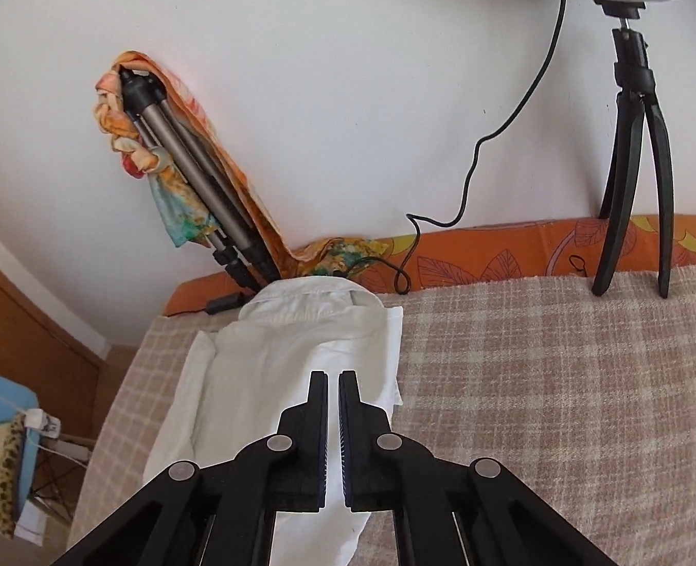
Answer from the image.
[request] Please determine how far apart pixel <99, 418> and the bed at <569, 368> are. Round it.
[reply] Approximately 159 cm.
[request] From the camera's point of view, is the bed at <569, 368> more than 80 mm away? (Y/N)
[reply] Y.
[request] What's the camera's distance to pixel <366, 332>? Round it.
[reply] Approximately 25 cm.
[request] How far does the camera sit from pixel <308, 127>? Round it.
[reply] Approximately 27 cm.
